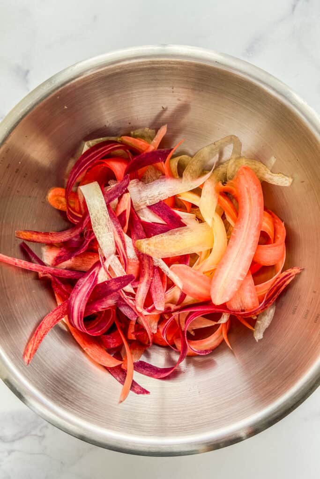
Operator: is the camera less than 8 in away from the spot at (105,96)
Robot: No.
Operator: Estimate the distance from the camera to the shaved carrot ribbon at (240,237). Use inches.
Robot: 15.7
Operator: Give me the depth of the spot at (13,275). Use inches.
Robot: 16.1
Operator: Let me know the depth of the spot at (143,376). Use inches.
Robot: 16.7
